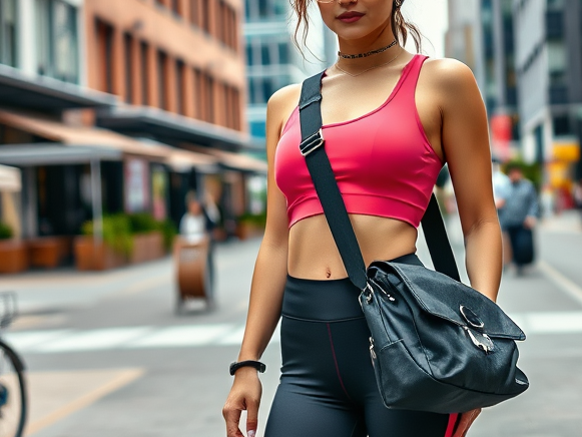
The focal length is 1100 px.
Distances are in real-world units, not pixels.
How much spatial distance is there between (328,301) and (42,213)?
26.9m

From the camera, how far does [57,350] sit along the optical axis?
11679 millimetres

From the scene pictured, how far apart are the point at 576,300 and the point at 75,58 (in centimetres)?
1888

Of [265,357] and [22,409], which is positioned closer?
[22,409]

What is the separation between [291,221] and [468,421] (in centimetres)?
57

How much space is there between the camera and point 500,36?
7547cm

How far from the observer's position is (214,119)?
47.8m

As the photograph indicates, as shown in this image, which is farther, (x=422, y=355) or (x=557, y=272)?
(x=557, y=272)

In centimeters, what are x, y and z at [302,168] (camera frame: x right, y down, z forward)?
(2, -10, 226)

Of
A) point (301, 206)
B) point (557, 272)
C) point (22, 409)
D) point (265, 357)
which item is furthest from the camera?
point (557, 272)

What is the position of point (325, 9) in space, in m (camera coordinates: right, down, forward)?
(0.07, -0.45, 2.34)

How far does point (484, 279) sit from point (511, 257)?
637 inches

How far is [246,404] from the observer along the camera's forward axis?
93.4 inches

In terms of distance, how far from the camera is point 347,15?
2.32 metres

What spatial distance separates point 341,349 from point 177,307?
508 inches

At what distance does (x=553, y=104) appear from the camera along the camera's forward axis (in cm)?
5419

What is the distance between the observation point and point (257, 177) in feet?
179

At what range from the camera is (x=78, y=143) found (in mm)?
25278

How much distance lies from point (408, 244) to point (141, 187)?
27.6 m

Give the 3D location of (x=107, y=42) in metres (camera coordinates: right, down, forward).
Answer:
(-5.43, -5.22, 33.04)

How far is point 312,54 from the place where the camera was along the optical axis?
106 inches

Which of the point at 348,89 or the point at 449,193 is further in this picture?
the point at 449,193

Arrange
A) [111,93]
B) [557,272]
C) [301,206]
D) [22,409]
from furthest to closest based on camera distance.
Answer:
[111,93] → [557,272] → [22,409] → [301,206]
